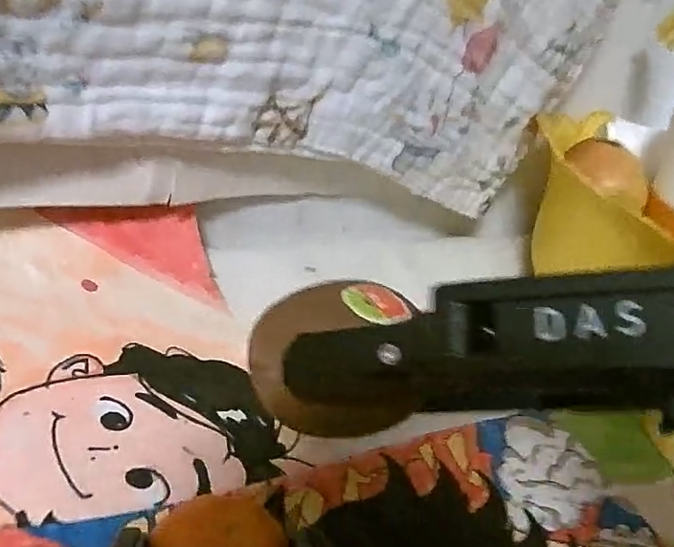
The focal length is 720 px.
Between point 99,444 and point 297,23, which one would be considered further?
point 297,23

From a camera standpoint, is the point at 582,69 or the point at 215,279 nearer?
the point at 215,279

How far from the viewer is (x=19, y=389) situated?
0.24 m

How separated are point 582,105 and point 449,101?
0.490ft

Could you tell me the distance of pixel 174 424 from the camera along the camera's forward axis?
25.9 centimetres

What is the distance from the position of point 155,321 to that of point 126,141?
0.262 feet

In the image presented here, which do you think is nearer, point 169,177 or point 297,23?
point 297,23

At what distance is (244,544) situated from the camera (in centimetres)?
13.6

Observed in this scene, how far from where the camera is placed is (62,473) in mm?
222

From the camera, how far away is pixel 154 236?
33.0 centimetres

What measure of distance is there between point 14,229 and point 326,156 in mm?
149

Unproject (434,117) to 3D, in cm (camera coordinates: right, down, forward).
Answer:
(5.0, -7.8, 34.9)

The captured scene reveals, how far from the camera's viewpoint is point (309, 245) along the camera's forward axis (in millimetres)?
390

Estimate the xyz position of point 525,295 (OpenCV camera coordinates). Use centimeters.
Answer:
(3.6, 0.3, 13.4)

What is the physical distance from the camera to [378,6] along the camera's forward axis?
29.8 cm

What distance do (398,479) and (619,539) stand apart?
0.350 feet

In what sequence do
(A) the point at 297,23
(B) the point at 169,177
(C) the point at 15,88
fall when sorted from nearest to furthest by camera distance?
(C) the point at 15,88 < (A) the point at 297,23 < (B) the point at 169,177

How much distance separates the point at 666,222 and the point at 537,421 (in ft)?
0.45

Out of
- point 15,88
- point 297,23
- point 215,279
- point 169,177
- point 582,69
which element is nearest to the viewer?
point 15,88

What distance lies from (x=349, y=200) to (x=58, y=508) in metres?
0.24

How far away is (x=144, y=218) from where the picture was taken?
1.082 ft

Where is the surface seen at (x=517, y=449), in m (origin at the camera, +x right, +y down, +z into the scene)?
(0.084, 0.077, 0.310)

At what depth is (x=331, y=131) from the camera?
327 mm
